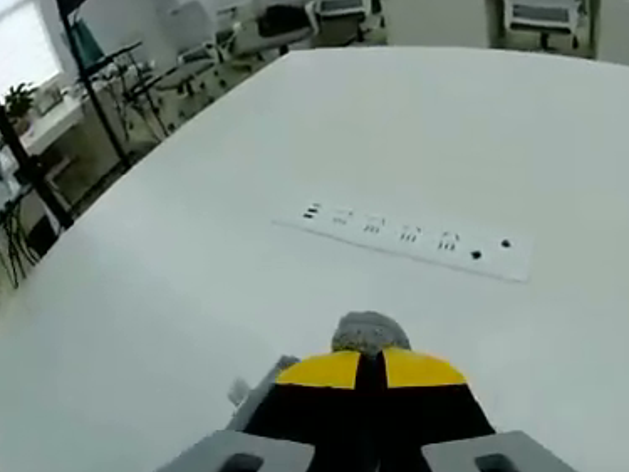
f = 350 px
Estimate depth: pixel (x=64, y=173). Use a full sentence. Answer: Measured from the camera, pixel (x=64, y=173) is 3075 millimeters away.
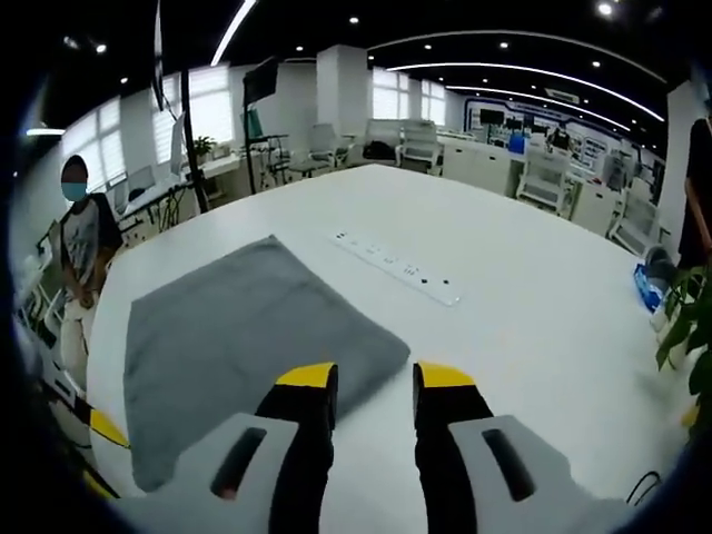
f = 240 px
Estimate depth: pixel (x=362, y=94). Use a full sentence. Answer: Measured from the camera, pixel (x=362, y=94) is 3736 millimeters away.
